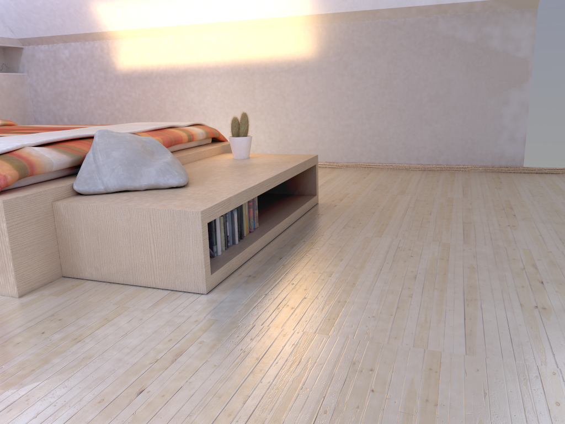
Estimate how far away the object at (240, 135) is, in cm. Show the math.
Edges: (236, 116), (243, 159)
Real size ≈ 25.8 cm
Size in pixels = sqrt((243 - 236)^2 + (159 - 116)^2) = 44 px
Focal length ≈ 490 px
Distance = focal length * real size / size in pixels = 490 * 25.8 / 44 = 287.3 cm
